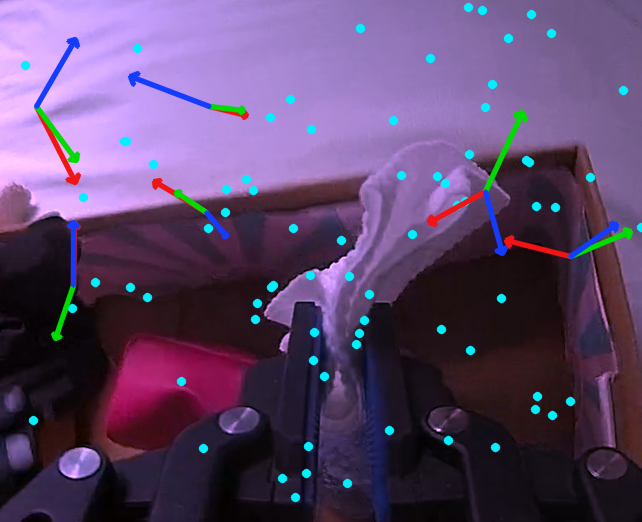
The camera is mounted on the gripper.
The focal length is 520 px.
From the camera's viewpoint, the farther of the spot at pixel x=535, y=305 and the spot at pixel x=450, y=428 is the spot at pixel x=535, y=305.
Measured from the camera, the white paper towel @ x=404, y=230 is 11.6 cm away.
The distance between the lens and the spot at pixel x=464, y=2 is 28.2 cm.
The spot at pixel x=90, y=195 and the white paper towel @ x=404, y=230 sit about 27.7 cm from each other.
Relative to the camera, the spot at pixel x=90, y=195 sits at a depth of 32.7 cm.
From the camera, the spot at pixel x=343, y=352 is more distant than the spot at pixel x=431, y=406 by 3.3 cm.
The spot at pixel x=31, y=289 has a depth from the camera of 19.0 cm.
